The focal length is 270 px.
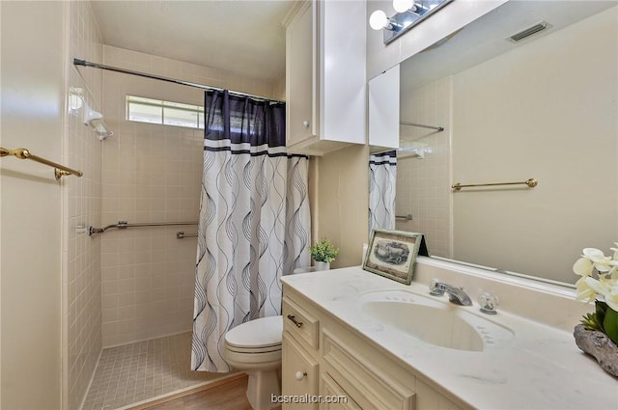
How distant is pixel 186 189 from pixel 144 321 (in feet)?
3.95

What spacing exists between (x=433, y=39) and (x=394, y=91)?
28cm

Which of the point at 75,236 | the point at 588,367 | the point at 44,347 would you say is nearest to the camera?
the point at 588,367

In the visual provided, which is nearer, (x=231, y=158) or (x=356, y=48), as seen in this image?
(x=356, y=48)

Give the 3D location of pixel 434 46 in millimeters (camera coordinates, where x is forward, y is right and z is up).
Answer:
(1208, 554, 702)

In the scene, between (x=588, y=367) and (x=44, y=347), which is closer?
(x=588, y=367)

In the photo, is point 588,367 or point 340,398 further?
point 340,398

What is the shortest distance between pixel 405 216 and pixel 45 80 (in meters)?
1.65

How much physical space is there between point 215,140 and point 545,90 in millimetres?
1657

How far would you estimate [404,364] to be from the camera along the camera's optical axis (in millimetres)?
628

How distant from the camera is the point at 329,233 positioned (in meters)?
1.91

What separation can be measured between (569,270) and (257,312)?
1765 mm

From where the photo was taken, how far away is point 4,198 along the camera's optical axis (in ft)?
2.62

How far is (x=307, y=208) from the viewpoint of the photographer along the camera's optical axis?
2037 millimetres

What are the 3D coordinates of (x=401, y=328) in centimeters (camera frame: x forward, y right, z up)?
(101, 34, -46)

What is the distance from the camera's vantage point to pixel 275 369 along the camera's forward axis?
158 cm

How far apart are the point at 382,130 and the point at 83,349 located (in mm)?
2146

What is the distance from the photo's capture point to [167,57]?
2346 millimetres

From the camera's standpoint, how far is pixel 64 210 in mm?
1276

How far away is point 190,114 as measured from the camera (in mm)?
2543

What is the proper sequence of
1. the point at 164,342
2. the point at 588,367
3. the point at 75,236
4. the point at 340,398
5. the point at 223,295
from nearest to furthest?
the point at 588,367 → the point at 340,398 → the point at 75,236 → the point at 223,295 → the point at 164,342

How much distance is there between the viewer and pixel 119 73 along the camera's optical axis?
2244 millimetres

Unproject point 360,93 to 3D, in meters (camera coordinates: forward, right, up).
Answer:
(1.55, 0.29, 0.64)
